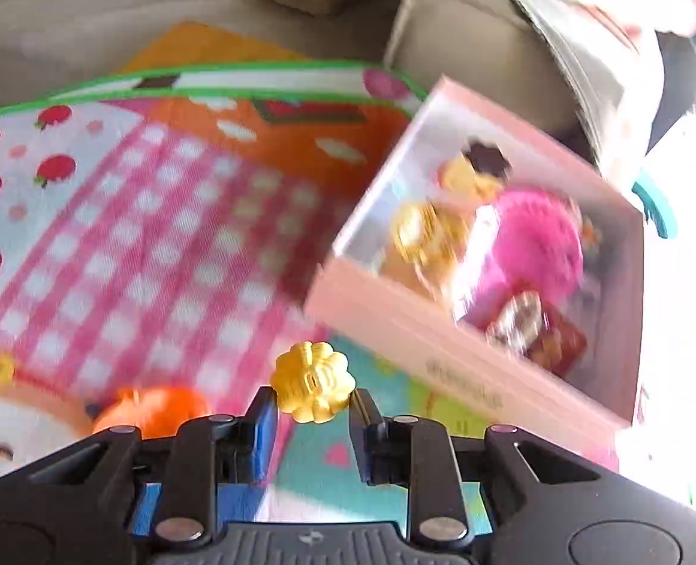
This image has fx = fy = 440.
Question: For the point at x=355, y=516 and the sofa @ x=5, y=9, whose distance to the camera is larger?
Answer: sofa @ x=5, y=9

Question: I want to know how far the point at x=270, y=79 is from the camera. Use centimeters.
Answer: 33.5

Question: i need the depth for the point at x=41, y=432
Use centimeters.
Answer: 17.9

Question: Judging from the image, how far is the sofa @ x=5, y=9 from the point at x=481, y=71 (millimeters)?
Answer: 687

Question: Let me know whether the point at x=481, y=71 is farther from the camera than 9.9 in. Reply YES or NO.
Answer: YES

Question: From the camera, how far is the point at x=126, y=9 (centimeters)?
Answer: 45.3

